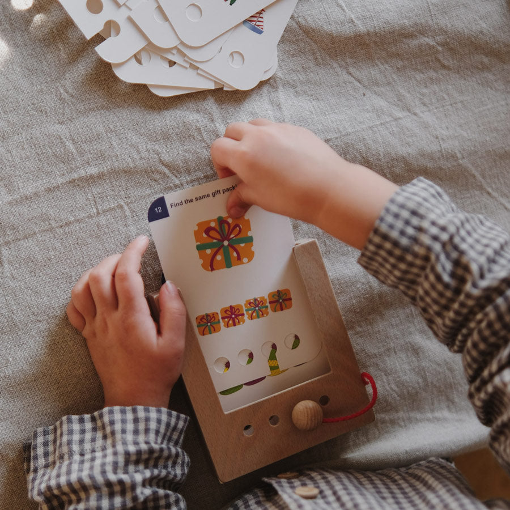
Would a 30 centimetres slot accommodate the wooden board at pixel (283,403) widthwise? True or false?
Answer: True
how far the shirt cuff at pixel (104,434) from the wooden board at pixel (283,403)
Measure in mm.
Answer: Approximately 126 millimetres.
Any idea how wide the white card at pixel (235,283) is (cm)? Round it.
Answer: I'd put it at 8 centimetres.
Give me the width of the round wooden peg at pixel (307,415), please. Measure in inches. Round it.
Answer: About 1 inch across.
